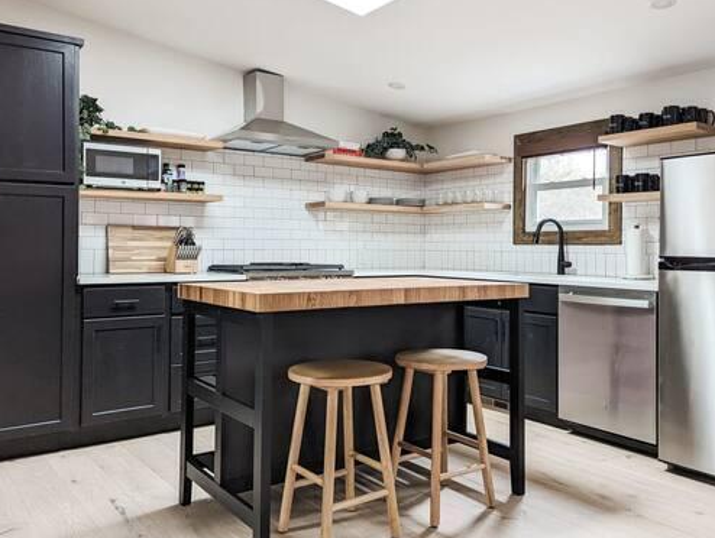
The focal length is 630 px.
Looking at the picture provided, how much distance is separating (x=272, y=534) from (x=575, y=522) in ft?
3.88

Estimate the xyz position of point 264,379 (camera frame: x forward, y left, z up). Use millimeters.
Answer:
(2075, 302, -360)

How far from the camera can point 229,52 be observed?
450 centimetres

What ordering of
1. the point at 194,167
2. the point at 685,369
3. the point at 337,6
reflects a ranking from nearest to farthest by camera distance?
the point at 685,369, the point at 337,6, the point at 194,167

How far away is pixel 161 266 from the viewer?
4442 millimetres

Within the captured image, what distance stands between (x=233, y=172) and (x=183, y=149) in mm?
423

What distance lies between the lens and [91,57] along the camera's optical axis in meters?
4.20

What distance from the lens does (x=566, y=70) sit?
405 centimetres

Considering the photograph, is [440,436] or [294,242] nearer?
[440,436]

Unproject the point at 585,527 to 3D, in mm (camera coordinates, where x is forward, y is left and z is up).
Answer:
(2440, -893, -1010)

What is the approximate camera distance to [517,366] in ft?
9.03

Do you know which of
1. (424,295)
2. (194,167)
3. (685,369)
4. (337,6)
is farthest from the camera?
(194,167)

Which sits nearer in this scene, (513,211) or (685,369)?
(685,369)

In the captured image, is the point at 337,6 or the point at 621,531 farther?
the point at 337,6

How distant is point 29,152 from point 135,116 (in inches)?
43.2

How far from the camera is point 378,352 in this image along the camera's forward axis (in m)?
2.87

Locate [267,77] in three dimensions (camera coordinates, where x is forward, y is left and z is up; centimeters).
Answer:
(477, 69, 146)

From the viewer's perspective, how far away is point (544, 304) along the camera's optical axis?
3.86 m

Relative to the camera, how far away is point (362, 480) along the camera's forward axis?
9.63 ft

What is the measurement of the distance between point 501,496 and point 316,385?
1.10 metres

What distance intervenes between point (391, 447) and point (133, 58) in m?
3.18

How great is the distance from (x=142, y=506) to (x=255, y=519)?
2.73ft

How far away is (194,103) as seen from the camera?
15.2 feet
